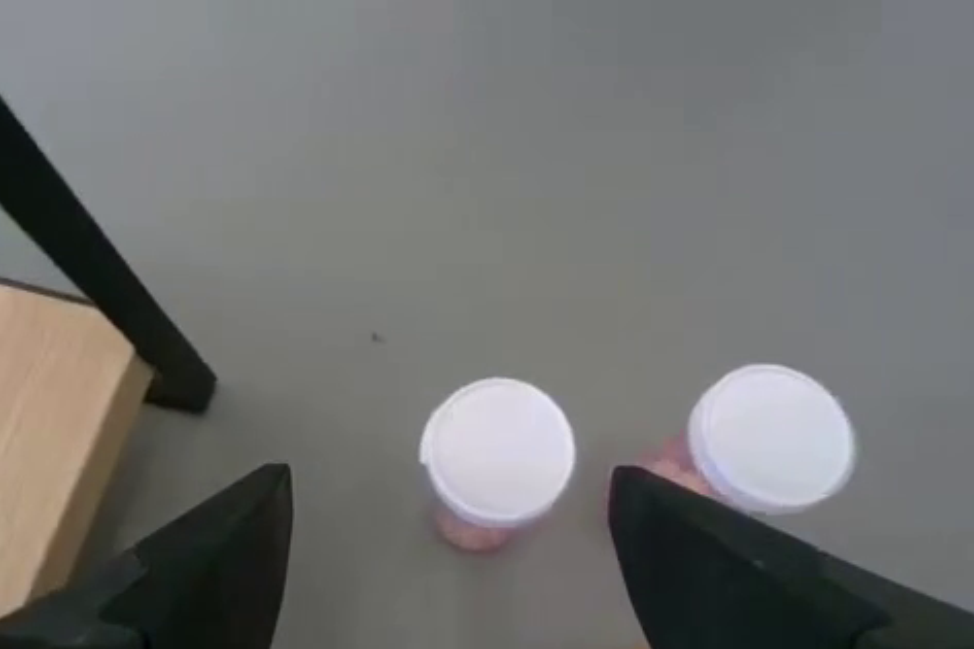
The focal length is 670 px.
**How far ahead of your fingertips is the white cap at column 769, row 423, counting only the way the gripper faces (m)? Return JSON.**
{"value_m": 0.014}

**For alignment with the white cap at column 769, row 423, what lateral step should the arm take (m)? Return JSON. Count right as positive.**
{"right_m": 0.058}

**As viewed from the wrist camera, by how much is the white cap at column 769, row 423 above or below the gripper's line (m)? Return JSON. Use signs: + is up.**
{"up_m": 0.006}

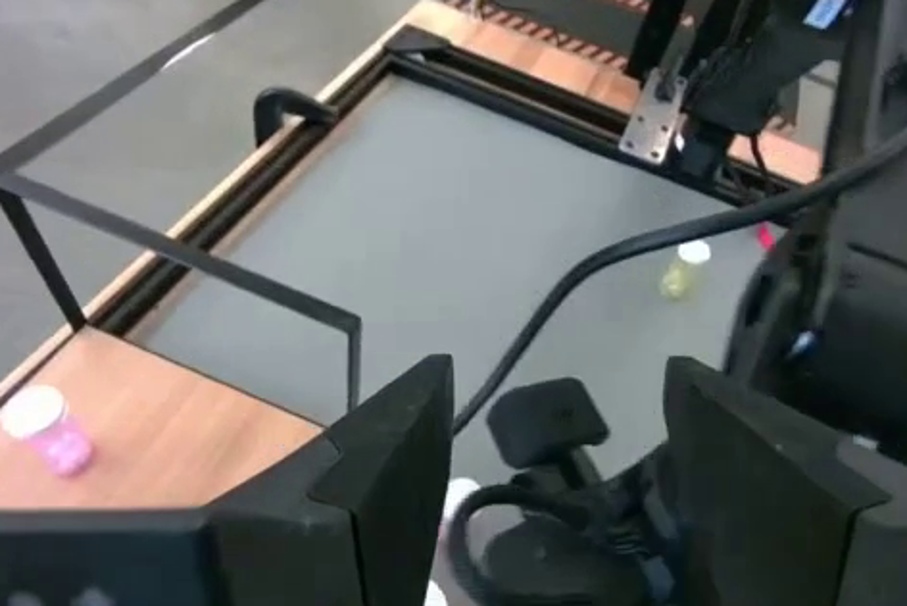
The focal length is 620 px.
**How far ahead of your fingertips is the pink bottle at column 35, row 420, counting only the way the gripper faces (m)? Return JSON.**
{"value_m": 0.168}

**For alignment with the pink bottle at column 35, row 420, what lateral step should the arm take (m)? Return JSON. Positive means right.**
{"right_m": -0.247}

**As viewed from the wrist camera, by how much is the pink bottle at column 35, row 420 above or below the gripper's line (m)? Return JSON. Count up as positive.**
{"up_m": -0.120}

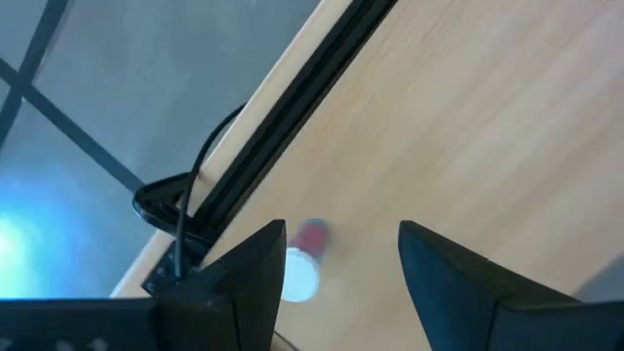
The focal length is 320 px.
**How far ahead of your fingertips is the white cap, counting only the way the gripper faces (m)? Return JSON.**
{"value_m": 0.035}

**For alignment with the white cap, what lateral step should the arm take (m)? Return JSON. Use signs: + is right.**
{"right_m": -0.016}

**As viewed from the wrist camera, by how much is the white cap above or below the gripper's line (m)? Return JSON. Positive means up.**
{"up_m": -0.043}

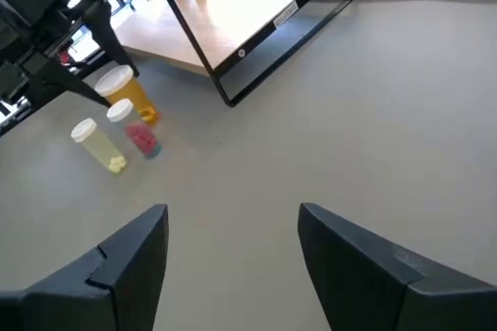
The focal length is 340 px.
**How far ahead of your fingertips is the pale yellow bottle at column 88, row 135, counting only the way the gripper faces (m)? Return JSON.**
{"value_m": 0.200}

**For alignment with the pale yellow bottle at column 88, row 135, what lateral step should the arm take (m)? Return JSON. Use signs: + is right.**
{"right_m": -0.126}

